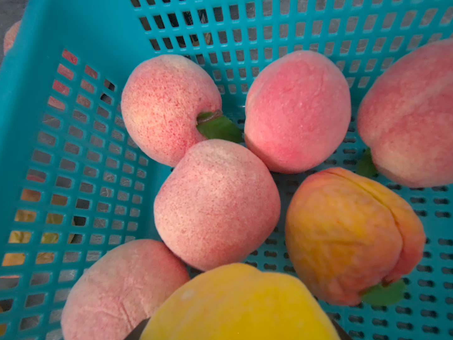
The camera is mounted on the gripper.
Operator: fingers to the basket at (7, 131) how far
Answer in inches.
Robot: 5.6 inches
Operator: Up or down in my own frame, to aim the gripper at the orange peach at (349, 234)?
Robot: up
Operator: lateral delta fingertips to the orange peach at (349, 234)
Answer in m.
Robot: right by 0.053 metres
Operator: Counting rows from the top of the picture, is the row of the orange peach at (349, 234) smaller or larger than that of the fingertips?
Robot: smaller
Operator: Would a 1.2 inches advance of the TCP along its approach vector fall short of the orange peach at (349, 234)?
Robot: no
